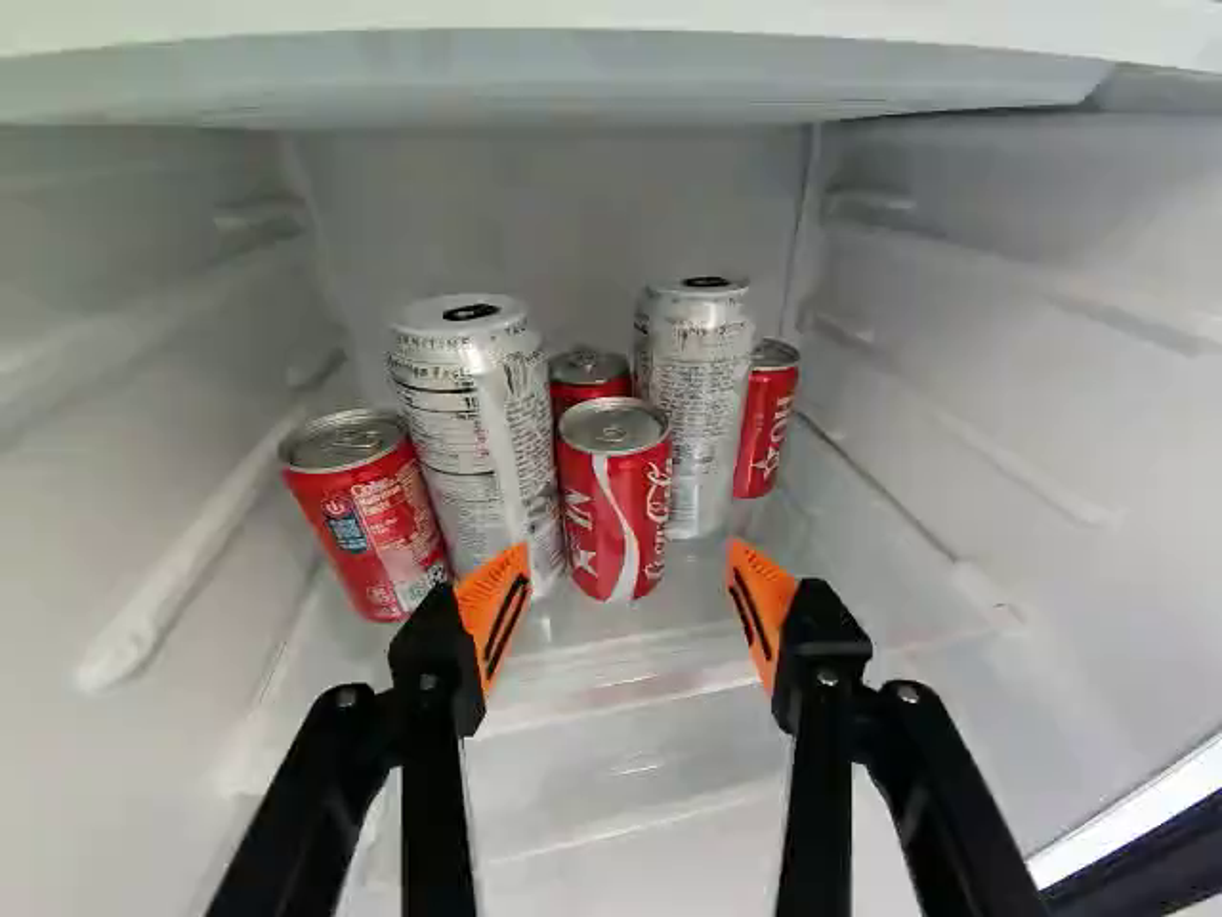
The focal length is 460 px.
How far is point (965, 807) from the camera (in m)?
0.090
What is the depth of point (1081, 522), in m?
0.212
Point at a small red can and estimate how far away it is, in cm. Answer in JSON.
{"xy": [774, 358], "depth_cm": 29.1}
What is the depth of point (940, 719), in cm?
10.9
